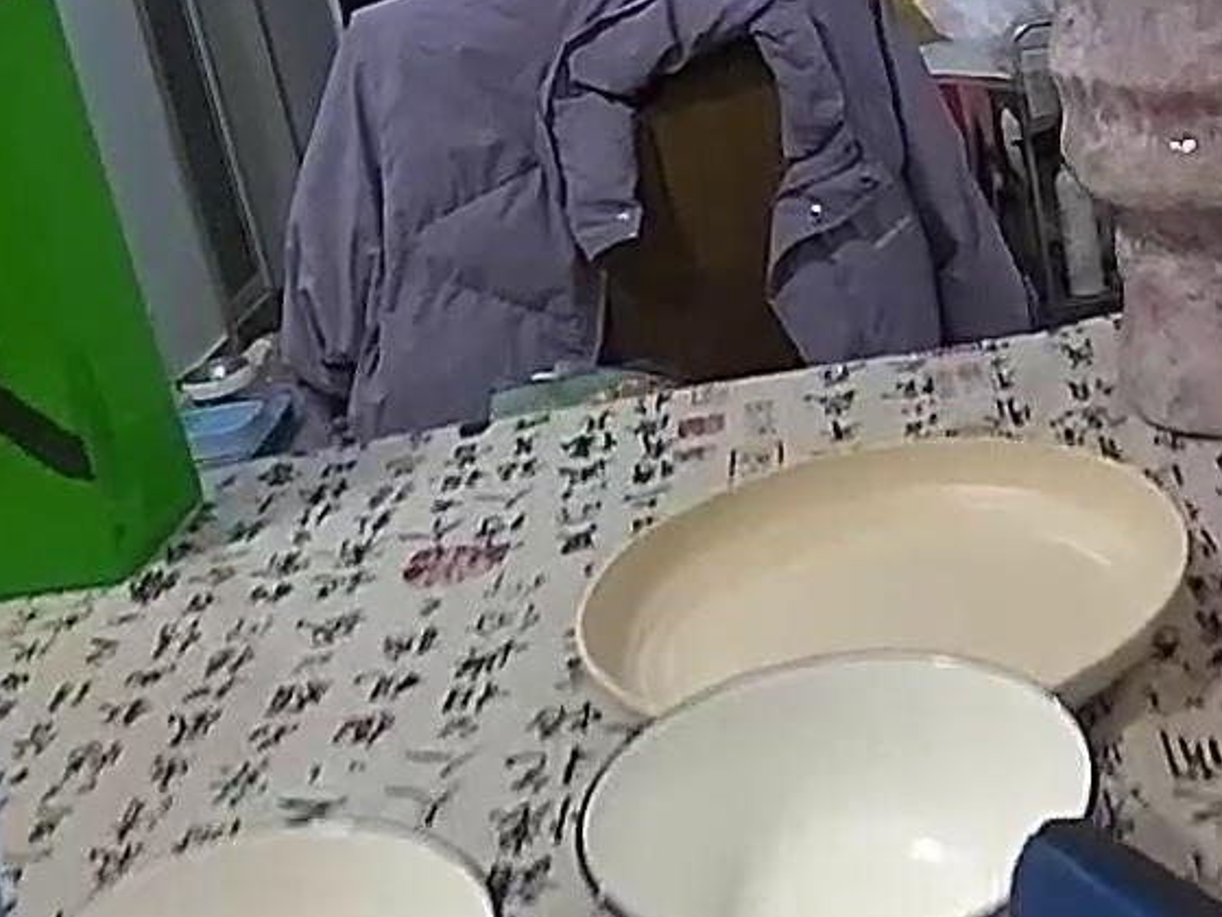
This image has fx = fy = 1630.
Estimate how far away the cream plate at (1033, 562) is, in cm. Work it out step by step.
Physical size ≈ 20.0 cm
Opposite edges: (591, 585), (1185, 562)
Apparent size = √((1185 − 591)² + (585 − 562)²) = 594 px
Depth = focal length × physical size / apparent size = 1630 × 20.0 / 594 = 54.9 cm
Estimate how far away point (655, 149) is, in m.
1.319
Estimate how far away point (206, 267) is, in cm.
382.9
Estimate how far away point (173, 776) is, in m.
0.551
